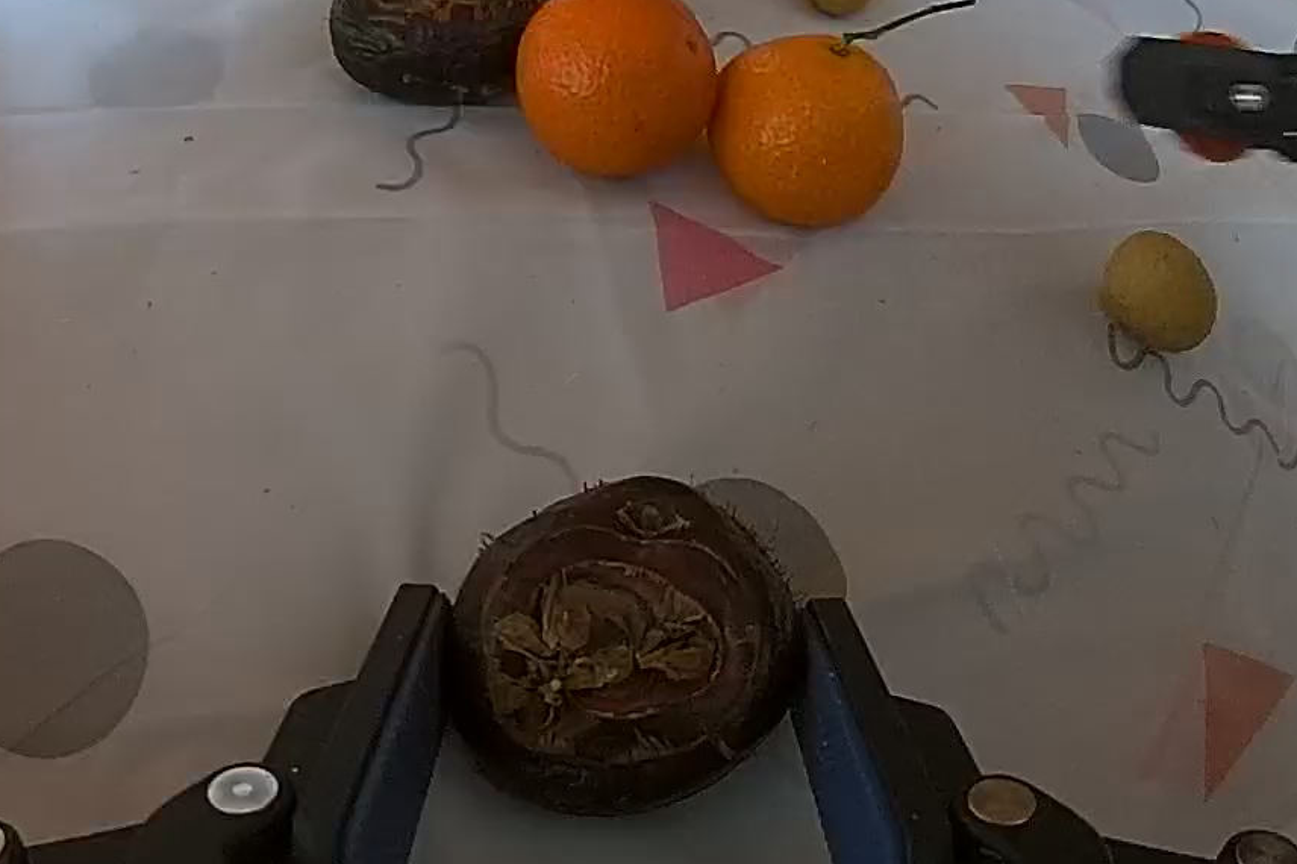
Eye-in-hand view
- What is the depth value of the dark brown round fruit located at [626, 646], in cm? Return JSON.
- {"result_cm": 10.1}
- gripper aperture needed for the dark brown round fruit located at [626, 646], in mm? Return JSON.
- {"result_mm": 42}
